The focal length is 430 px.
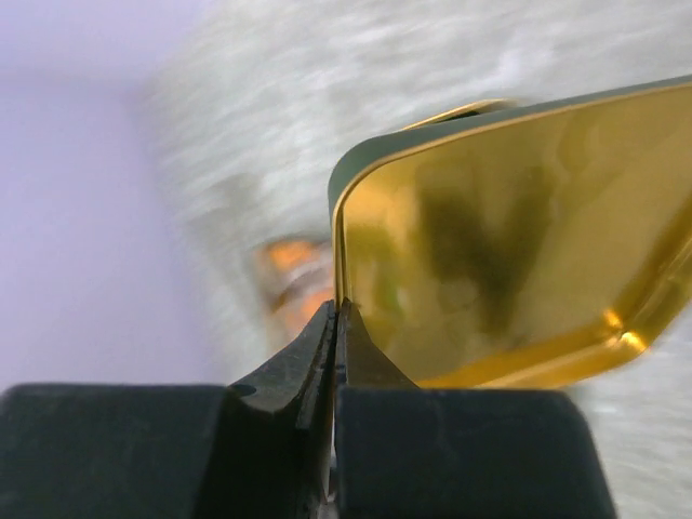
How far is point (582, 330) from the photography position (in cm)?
21.2

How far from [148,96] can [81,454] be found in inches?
38.35

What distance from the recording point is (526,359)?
0.214 m

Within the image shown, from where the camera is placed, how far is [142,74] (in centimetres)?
84.5

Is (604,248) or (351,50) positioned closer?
(604,248)

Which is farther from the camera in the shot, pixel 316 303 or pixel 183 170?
pixel 183 170

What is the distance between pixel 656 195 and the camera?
17.5 cm

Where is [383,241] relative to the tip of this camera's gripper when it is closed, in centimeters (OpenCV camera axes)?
(1.6, -2.4, 0.8)

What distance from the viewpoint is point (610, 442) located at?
36.1 cm

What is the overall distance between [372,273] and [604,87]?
0.906ft

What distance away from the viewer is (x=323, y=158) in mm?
571

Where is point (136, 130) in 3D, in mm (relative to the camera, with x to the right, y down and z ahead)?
(-431, -252, 833)

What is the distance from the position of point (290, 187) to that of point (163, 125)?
1.331ft

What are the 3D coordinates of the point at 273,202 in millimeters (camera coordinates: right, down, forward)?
(-131, -88, 684)

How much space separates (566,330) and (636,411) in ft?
0.665

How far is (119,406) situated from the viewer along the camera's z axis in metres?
0.033

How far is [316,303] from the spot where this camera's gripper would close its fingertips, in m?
0.447

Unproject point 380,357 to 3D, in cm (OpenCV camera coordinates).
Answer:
(0.6, 2.2, 9.3)

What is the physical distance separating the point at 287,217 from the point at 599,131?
0.544m

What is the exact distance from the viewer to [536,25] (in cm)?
34.5

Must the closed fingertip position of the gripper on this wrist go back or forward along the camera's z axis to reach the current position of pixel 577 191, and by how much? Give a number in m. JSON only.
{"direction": "forward", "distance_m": 0.019}

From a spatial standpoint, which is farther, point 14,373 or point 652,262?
point 14,373

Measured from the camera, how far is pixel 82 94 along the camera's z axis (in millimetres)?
776

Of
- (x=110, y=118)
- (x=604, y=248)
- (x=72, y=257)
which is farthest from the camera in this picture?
(x=110, y=118)

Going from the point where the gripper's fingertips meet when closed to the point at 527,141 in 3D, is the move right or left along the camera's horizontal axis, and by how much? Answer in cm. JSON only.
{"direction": "right", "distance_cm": 6.7}

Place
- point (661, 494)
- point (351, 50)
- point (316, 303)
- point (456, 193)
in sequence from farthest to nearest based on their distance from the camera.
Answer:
1. point (316, 303)
2. point (351, 50)
3. point (661, 494)
4. point (456, 193)

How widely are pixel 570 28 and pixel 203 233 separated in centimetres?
76.1
